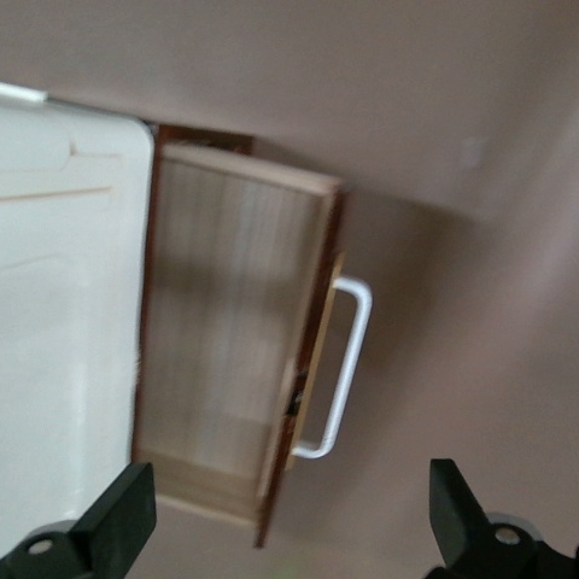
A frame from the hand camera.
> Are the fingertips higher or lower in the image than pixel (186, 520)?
Higher
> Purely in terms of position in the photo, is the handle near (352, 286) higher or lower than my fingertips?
Higher
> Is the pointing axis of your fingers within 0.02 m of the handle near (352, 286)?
No
